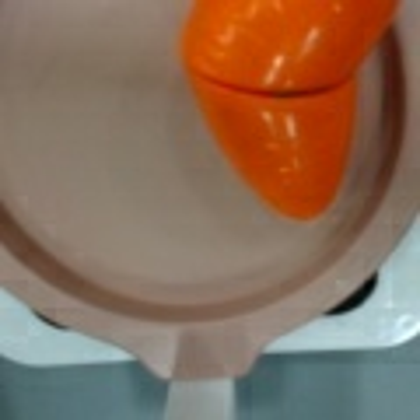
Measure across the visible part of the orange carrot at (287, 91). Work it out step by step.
Physical size ≈ 3.7 cm
Edge pixels: (182, 59), (356, 113)
Size in pixels = √((356 - 182)² + (113 - 59)²) = 182 px
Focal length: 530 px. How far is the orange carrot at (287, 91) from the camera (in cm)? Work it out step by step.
Distance from the camera = focal length × physical size / size in pixels = 530 × 3.7 / 182 = 10.8 cm
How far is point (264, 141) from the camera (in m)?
0.108
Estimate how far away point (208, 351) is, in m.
0.157
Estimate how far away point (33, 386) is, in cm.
23.8
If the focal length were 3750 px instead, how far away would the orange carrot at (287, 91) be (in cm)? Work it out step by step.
Distance from the camera = focal length × physical size / size in pixels = 3750 × 3.7 / 182 = 76.2 cm
